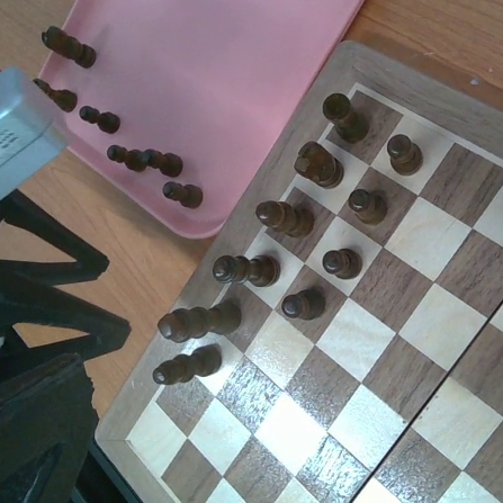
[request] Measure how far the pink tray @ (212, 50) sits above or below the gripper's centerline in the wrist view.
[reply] Up 5.4cm
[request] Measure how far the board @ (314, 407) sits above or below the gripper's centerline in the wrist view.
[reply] Down 10.6cm
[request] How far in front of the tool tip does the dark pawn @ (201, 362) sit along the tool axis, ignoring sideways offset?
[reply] About 11.1cm
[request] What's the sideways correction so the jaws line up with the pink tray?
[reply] Left 6.7cm
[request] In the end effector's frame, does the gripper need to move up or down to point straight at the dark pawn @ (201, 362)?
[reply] Down
